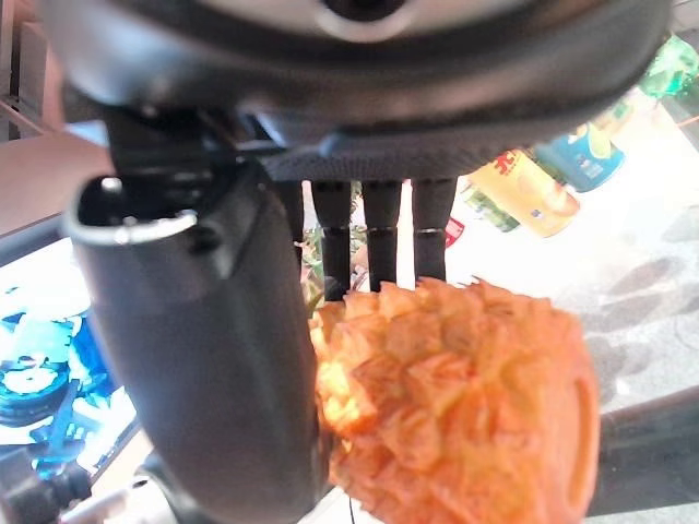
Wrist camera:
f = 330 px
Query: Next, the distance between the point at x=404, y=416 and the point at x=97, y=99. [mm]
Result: 91 millimeters
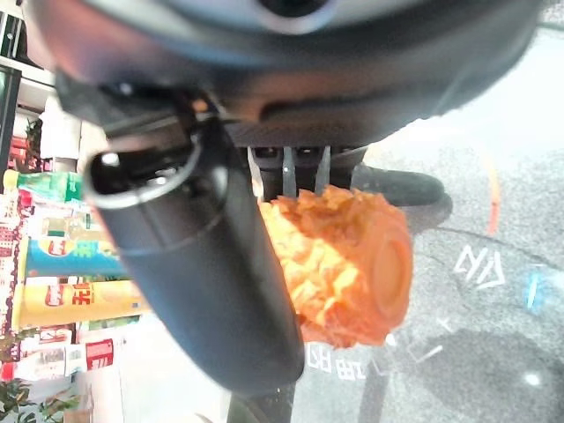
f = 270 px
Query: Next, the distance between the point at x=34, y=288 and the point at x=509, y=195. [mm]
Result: 565 millimeters
